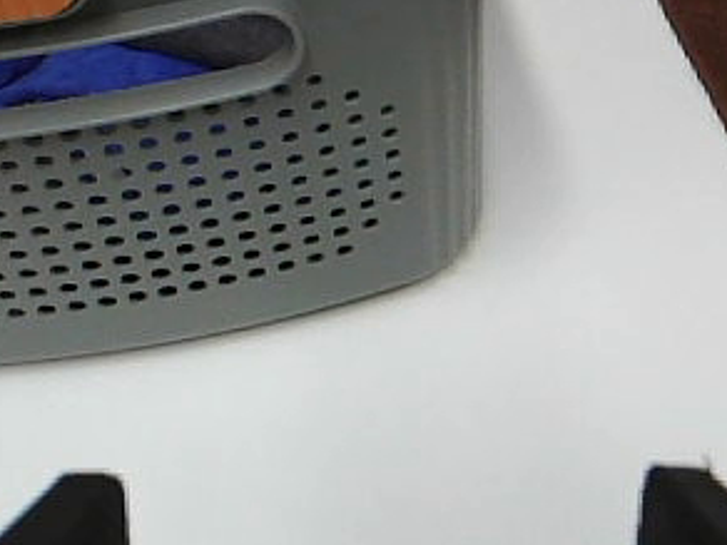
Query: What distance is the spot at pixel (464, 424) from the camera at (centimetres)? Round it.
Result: about 42 centimetres
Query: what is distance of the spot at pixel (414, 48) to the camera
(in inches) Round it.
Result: about 14 inches
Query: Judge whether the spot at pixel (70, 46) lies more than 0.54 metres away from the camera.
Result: nope
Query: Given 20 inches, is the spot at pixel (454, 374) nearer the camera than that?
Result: yep
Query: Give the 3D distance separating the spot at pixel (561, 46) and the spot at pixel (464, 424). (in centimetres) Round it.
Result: about 20 centimetres
